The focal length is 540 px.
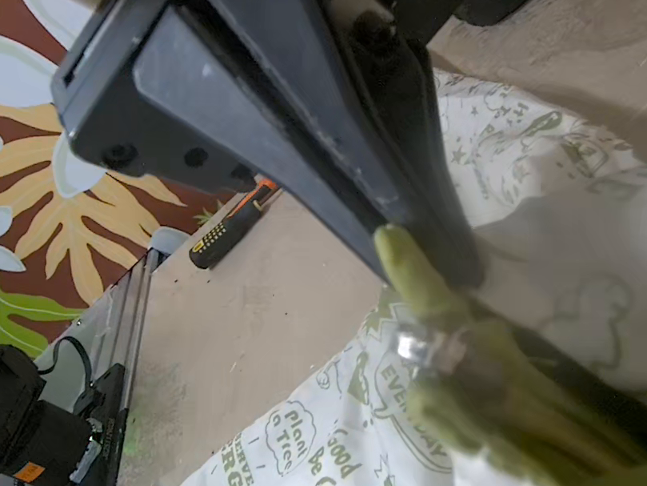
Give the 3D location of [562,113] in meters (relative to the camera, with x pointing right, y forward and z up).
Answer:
(0.149, 0.314, 0.075)

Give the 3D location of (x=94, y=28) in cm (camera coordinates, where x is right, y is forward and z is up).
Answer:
(-5.3, 13.6, 4.8)

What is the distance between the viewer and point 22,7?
63.1cm

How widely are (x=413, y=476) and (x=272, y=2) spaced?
245mm

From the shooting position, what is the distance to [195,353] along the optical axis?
549 millimetres

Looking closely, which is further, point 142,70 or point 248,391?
point 248,391

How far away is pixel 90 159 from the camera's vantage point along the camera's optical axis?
13.8cm

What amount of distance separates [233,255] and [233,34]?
1.681 ft

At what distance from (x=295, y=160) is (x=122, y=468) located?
49.2cm

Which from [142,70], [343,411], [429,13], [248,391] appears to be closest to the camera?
[142,70]

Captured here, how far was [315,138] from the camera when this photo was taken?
10.5cm

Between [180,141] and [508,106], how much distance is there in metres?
0.288

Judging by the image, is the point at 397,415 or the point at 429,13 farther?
the point at 397,415

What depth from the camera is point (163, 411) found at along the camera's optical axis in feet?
1.730

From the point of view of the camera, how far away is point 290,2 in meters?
0.105

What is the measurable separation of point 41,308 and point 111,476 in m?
0.380

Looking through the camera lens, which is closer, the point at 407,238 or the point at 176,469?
the point at 407,238

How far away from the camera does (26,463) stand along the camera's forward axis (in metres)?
0.515

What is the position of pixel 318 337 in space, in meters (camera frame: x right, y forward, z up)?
(0.000, 0.425, -0.067)

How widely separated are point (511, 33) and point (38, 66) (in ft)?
1.739

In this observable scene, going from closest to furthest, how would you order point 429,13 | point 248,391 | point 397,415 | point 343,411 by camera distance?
point 429,13
point 397,415
point 343,411
point 248,391

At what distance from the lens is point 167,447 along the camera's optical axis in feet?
1.602

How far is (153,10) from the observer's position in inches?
4.69
